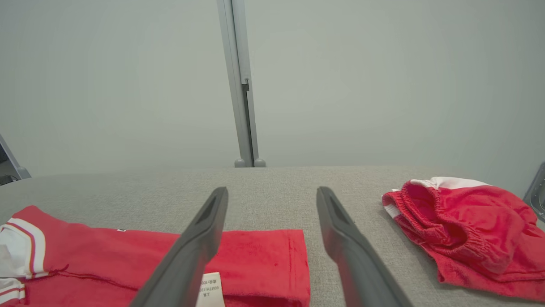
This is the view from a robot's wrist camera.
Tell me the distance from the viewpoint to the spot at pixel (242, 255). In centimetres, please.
21.6 cm.
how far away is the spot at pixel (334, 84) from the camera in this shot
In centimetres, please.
67.4 cm.
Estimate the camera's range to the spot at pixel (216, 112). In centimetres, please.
74.1 cm.
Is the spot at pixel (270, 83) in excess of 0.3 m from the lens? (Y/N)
Y.
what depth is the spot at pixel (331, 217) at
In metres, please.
0.086 m.
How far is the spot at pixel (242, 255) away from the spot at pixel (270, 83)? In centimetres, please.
56.9 cm.
